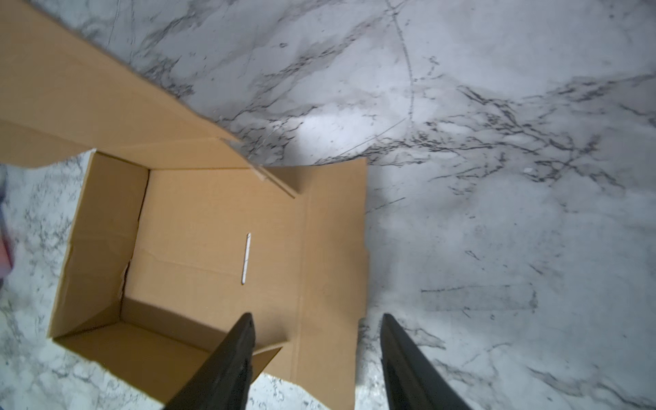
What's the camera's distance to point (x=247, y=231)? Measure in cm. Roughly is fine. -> 20 centimeters.
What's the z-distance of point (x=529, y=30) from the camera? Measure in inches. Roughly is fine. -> 6 inches.
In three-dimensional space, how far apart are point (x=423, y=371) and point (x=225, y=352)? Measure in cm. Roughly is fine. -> 6 centimeters.
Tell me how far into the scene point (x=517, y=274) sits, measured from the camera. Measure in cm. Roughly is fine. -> 13 centimeters.
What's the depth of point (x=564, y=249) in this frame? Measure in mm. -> 125 millimeters.
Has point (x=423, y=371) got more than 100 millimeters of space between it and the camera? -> No.
